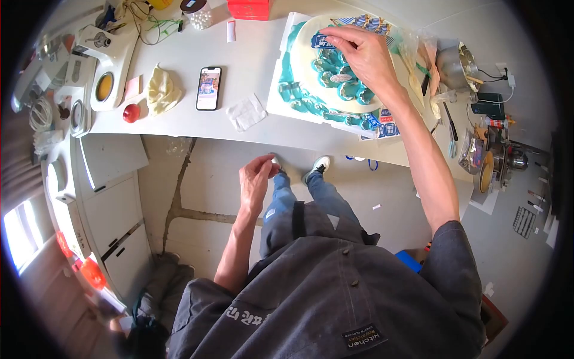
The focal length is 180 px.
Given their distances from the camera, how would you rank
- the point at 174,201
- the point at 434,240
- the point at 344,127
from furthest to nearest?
1. the point at 174,201
2. the point at 344,127
3. the point at 434,240

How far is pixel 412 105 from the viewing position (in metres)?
0.219

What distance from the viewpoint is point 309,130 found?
1.941ft

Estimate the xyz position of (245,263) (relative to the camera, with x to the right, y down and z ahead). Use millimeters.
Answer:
(-84, 200, 378)

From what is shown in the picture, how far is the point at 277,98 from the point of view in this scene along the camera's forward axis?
1.368 ft

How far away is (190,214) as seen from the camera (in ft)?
4.668

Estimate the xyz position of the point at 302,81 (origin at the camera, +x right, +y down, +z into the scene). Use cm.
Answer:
(4.4, -20.3, 36.3)

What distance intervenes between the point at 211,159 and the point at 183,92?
89.8cm

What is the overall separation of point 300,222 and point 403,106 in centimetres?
36.0

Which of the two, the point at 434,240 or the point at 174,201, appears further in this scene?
the point at 174,201

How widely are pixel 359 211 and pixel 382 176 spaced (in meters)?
0.397

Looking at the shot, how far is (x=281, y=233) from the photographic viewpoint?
454 millimetres

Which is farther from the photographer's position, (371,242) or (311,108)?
(371,242)

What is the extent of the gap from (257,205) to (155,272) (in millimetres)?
1660

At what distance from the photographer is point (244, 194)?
15.21 inches

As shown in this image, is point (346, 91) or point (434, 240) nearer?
point (434, 240)

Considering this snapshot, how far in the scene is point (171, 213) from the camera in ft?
4.608

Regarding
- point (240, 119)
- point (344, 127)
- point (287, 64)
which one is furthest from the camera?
point (240, 119)

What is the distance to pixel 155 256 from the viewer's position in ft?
4.654

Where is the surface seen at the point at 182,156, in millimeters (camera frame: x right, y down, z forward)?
(-788, -144, 1291)

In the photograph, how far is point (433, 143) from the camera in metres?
0.218

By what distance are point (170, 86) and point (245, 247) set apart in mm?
553

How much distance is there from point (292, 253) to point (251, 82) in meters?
0.504
